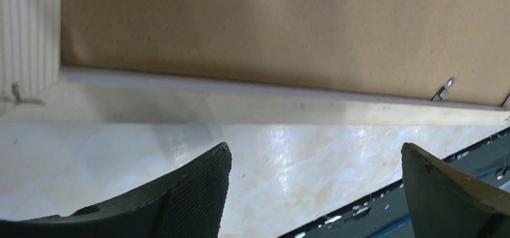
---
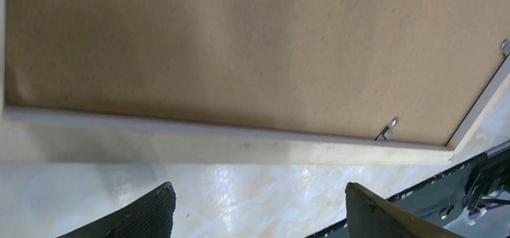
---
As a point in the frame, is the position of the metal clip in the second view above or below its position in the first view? Below.
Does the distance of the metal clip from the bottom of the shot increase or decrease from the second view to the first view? Increase.
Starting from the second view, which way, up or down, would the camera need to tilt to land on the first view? Down.
